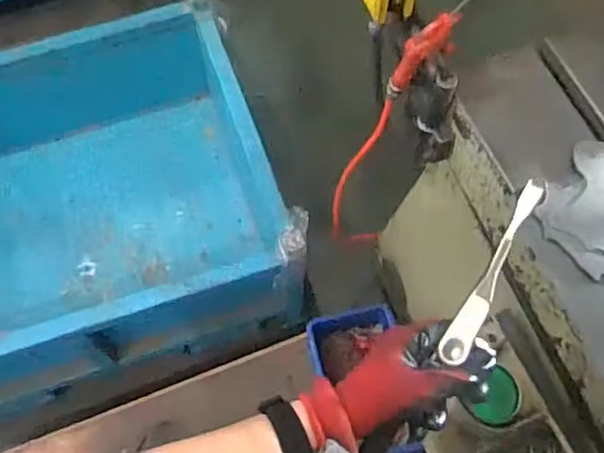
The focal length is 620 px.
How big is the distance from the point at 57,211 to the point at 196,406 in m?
0.632

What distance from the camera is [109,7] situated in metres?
2.107

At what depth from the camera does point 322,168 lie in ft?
5.549

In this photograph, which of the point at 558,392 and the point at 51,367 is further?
the point at 51,367

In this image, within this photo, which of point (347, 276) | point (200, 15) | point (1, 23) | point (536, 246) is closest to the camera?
point (536, 246)

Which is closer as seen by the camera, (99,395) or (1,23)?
(99,395)

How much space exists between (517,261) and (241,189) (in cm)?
92.3

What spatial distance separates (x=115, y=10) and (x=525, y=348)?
187.6 centimetres

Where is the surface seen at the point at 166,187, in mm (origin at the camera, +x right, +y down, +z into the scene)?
(-357, -100, 1605)

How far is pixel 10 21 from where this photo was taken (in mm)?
2124

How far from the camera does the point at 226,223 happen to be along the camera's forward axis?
1583 mm

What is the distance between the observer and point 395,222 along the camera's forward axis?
1.290m

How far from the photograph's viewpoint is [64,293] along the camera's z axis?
153.1cm

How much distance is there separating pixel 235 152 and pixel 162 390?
64.1 centimetres

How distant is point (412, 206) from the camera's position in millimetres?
1163

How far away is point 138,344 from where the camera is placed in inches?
58.98

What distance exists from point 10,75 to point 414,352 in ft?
4.855

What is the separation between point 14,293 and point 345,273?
2.835ft

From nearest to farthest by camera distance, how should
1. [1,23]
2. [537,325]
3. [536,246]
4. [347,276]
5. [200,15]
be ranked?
[536,246] < [537,325] < [200,15] < [347,276] < [1,23]

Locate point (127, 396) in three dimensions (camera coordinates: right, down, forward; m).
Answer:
(-0.463, 0.449, 1.595)

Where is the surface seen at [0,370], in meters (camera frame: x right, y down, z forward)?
(-0.758, 0.363, 1.504)

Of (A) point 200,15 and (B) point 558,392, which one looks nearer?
(B) point 558,392

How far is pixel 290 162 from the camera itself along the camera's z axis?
1.797 meters
